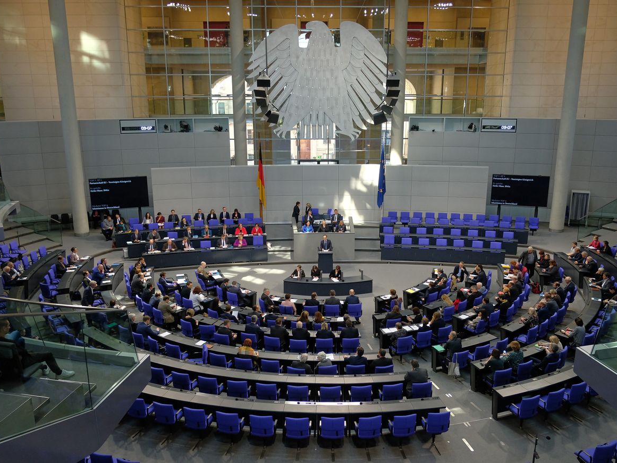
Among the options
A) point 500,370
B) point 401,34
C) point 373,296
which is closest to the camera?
point 500,370

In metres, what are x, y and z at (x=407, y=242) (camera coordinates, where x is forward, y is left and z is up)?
(19.10, -3.79, -0.41)

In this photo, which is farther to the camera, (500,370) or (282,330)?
(282,330)

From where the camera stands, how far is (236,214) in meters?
20.9

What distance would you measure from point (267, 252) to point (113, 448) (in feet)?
36.1

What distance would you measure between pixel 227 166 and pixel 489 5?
1539 cm

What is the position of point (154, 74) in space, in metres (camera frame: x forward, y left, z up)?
(25.49, 7.74, 7.93)

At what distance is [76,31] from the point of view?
23671 millimetres

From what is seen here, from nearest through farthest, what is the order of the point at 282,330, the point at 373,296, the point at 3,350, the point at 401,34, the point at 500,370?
1. the point at 3,350
2. the point at 500,370
3. the point at 282,330
4. the point at 373,296
5. the point at 401,34

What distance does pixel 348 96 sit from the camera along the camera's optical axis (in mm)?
20565

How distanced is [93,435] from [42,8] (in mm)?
23532

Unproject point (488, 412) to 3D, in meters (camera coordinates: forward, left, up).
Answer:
(9.47, -3.41, -3.43)

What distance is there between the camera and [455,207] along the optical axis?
22.3 metres

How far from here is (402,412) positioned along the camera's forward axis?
8.56m

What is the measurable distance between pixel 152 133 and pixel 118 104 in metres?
2.62

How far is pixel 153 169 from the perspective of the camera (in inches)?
851

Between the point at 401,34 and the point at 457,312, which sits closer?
the point at 457,312

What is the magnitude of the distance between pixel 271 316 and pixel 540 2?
20.7 m

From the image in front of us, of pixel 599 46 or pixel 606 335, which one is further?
pixel 599 46

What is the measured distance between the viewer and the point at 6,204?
17300 millimetres

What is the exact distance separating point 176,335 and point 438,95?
19187 mm

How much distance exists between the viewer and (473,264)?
1849 centimetres

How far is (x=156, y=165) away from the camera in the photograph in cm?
2379
